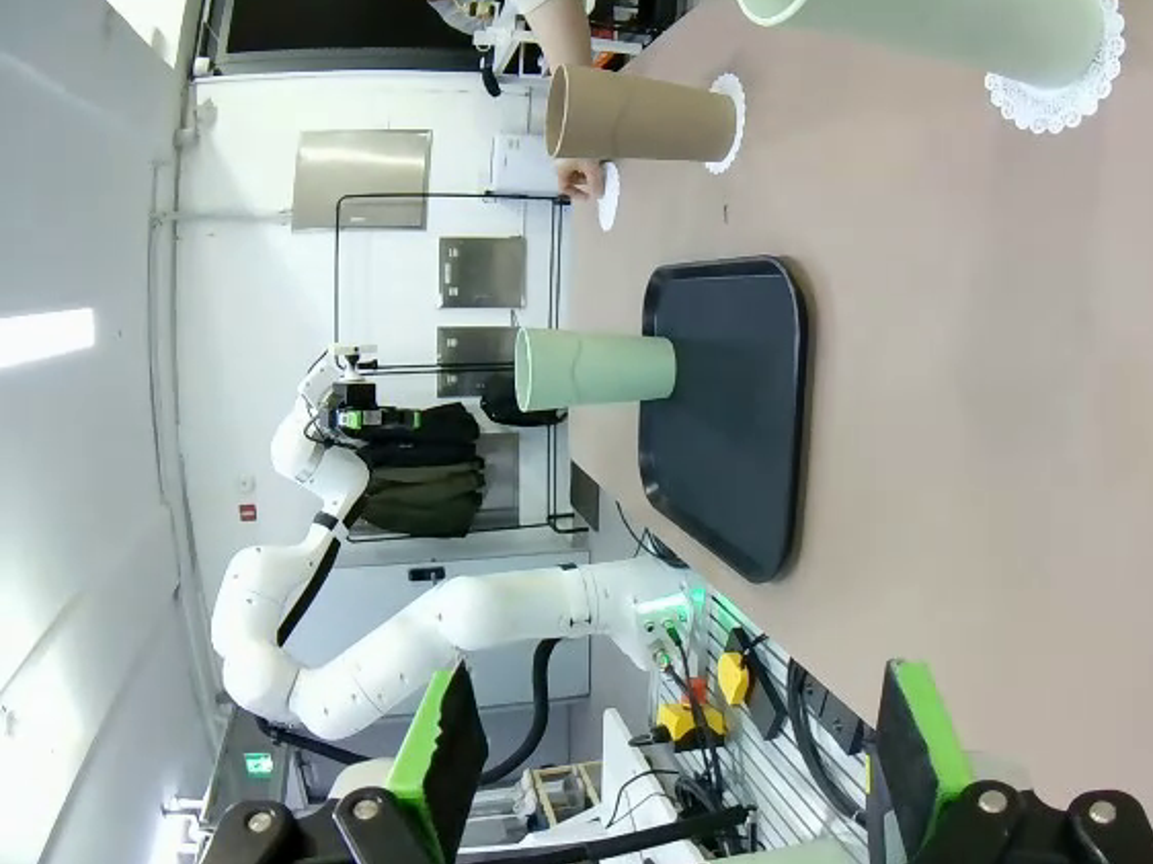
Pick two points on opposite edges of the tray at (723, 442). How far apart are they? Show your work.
True size ≈ 26.4 cm
Edges: (717, 555), (728, 262)
Size in the image = √((728 − 717)² + (555 − 262)²) = 293 px
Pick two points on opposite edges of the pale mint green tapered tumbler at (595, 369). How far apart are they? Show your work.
True size ≈ 6.8 cm
Edges: (595, 335), (595, 403)
Size in the image = 403 − 335 = 68 px
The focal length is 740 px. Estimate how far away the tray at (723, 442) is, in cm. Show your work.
Distance from the camera = focal length × true size ÷ size in the image = 740 × 26.4 ÷ 293 = 66.7 cm
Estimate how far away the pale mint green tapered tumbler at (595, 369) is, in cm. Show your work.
Distance from the camera = focal length × true size ÷ size in the image = 740 × 6.8 ÷ 68 = 74.0 cm
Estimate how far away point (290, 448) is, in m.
1.084
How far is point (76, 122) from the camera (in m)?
2.104
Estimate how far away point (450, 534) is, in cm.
430.2
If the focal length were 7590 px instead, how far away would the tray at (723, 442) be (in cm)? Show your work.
Distance from the camera = focal length × true size ÷ size in the image = 7590 × 26.4 ÷ 293 = 683.9 cm
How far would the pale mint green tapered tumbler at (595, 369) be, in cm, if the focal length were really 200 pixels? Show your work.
Distance from the camera = focal length × true size ÷ size in the image = 200 × 6.8 ÷ 68 = 20.0 cm
